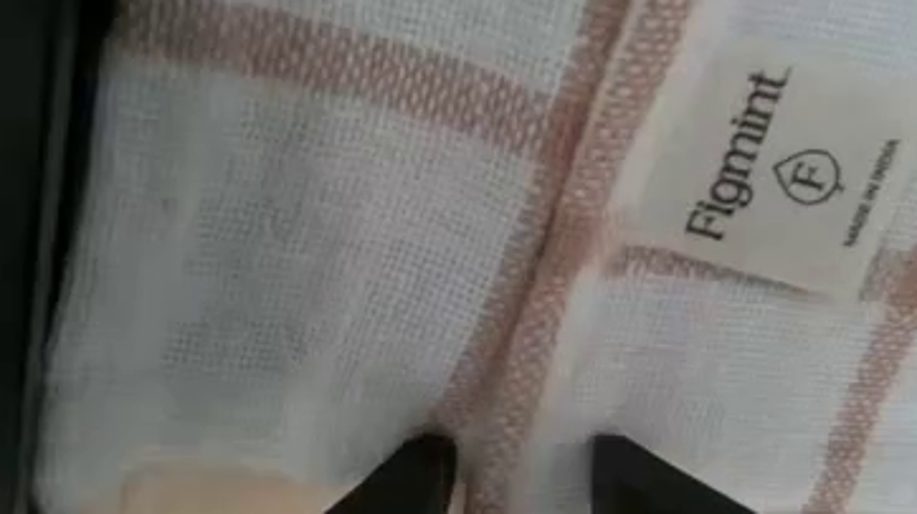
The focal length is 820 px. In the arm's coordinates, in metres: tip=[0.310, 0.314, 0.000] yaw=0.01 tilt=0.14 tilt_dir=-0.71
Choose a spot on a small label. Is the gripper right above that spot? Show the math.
Small label: at (784, 165)
Spot straight below the gripper: (526, 482)
Offset right in the image ≈ 0.028 m
Offset up in the image ≈ 0.042 m
Image right, in the arm's axes = (cos(yaw), sin(yaw)) = (cos(0.01), sin(0.01)) = (1.000, 0.010)
Image up, in the arm's axes = (-sin(yaw), cos(yaw)) = (-0.010, 1.000)
Move = offset right × image right + offset up × image up = 0.028 × (1.000, 0.010) + 0.042 × (-0.010, 1.000) = (0.028, 0.042) m
Goal = tip + move = (0.310, 0.314) + (0.028, 0.042) = (0.338, 0.356) m
Length of the move = √(0.028² + 0.042²) = 0.050 m
Lined up (within 0.02 m)? 0.050 ≥ 0.02, so no
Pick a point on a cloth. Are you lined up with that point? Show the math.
Cloth: at (401, 74)
Spot straight below the gripper: (526, 482)
Offset right in the image ≈ -0.015 m
Offset up in the image ≈ 0.053 m
Image right, in the arm's axes = (cos(yaw), sin(yaw)) = (cos(0.01), sin(0.01)) = (1.000, 0.010)
Image up, in the arm's axes = (-sin(yaw), cos(yaw)) = (-0.010, 1.000)
Move = offset right × image right + offset up × image up = -0.015 × (1.000, 0.010) + 0.053 × (-0.010, 1.000) = (-0.016, 0.053) m
Goal = tip + move = (0.310, 0.314) + (-0.016, 0.053) = (0.294, 0.367) m
Length of the move = √((-0.016)² + 0.053²) = 0.055 m
Lined up (within 0.02 m)? 0.055 ≥ 0.02, so no
